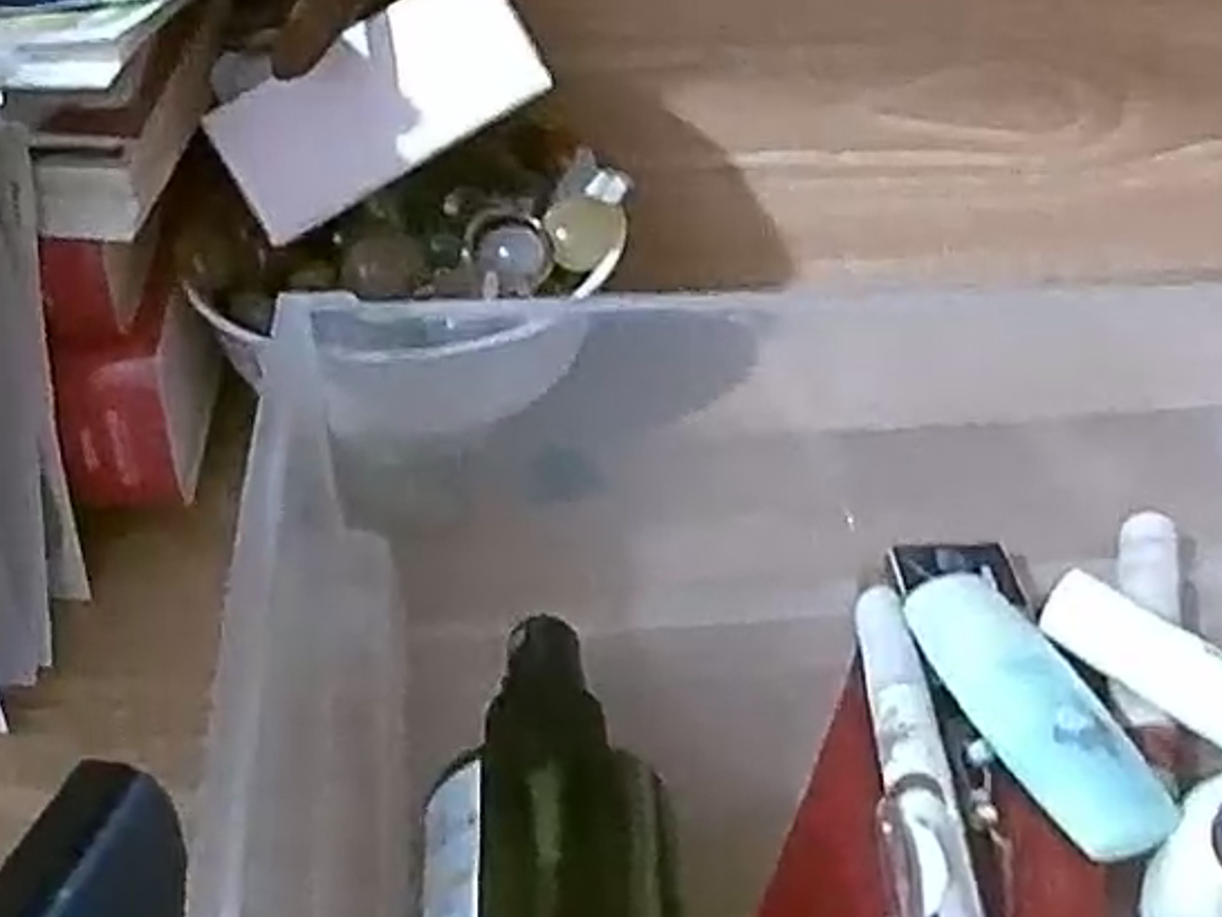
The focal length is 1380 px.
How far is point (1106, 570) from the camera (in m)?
0.324
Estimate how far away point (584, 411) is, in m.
0.274
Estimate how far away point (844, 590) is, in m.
0.311
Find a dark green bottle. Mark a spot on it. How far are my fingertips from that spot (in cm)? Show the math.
Where the fingertips would meet: pixel (724, 754), depth ≈ 13.1 cm
Dark green bottle: pixel (545, 911), depth ≈ 18.6 cm
Forward = object depth - fingertip depth = 18.6 - 13.1 = 5.5 cm
Right of the fingertips ≈ -2.6 cm
Down from the fingertips ≈ 3.9 cm
Distance = √(forward² + right² + down²) = √(5.5² + (-2.6)² + 3.9²) = 7.2 cm
